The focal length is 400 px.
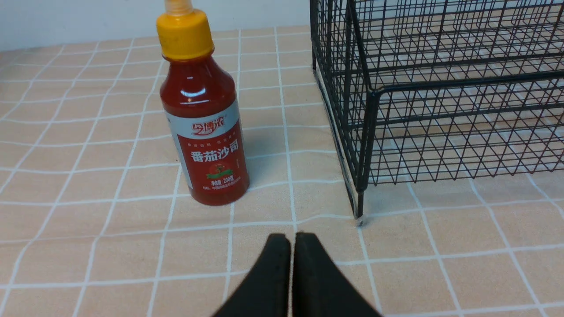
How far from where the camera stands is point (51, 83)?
0.47m

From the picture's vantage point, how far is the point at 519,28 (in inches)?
20.42

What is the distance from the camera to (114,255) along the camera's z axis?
0.908ft

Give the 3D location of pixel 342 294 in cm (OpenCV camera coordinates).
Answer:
(1.2, 2.7, 8.2)

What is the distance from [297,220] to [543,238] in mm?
169

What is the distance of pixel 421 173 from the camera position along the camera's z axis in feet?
1.05

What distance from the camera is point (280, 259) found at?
0.316 ft

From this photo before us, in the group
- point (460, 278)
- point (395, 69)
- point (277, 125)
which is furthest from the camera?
point (395, 69)

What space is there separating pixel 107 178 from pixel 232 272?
150 millimetres

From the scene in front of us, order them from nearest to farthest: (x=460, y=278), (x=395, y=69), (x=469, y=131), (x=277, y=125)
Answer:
1. (x=460, y=278)
2. (x=469, y=131)
3. (x=277, y=125)
4. (x=395, y=69)

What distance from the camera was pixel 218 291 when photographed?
0.830ft

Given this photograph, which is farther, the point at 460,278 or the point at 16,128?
the point at 16,128

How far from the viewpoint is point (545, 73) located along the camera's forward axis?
209 mm

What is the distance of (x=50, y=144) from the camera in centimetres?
38.1

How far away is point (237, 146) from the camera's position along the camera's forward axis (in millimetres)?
288

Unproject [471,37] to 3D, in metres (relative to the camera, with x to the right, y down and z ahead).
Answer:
(0.235, -0.159, 0.502)

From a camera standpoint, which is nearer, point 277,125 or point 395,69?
point 277,125

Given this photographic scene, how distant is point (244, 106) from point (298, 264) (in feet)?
1.07

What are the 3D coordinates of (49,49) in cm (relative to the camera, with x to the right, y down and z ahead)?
(-32.1, -15.7, 54.6)

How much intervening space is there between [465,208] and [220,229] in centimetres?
18.1

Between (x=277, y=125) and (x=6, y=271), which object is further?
(x=277, y=125)

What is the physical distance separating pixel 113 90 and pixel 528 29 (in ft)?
1.72

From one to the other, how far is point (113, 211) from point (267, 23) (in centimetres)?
35.3
